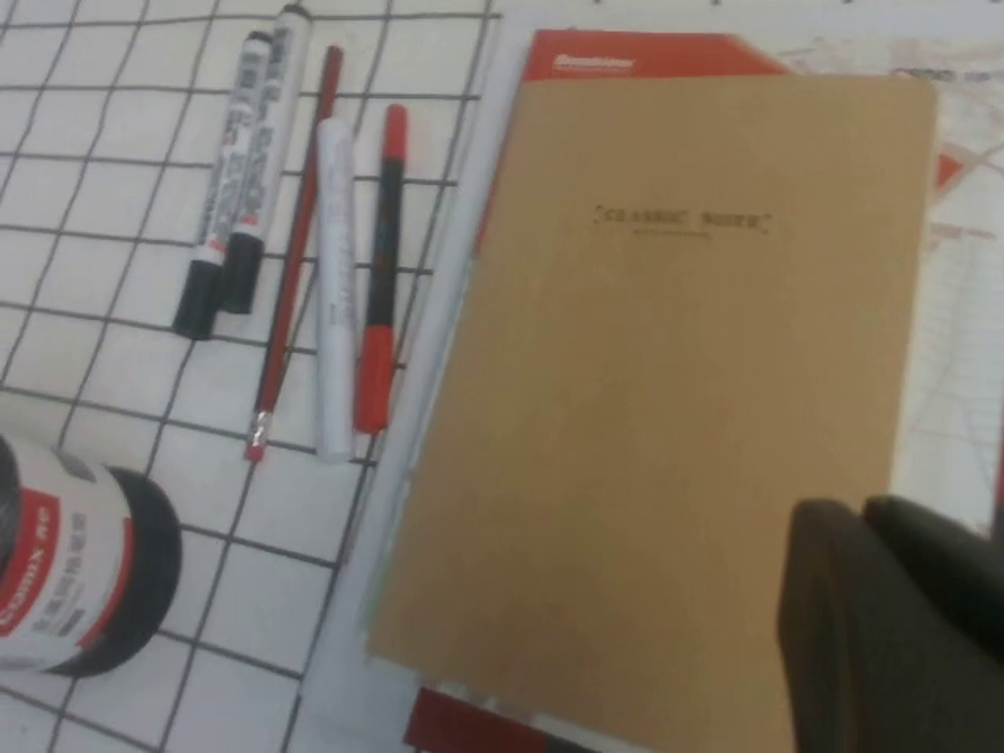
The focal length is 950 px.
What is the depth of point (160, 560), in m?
0.350
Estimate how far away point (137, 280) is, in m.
0.420
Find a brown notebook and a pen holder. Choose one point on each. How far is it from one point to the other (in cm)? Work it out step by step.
Brown notebook: at (675, 394), depth ≈ 30.2 cm
Pen holder: at (71, 573), depth ≈ 30.8 cm
Gap in the image plane ≈ 20.2 cm
Depth gap = 30.8 - 30.2 = 0.6 cm
Total distance = sqrt(gap in the image plane^2 + depth gap^2) = sqrt(20.2^2 + 0.6^2) = 20.2 cm
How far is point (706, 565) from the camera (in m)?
0.282
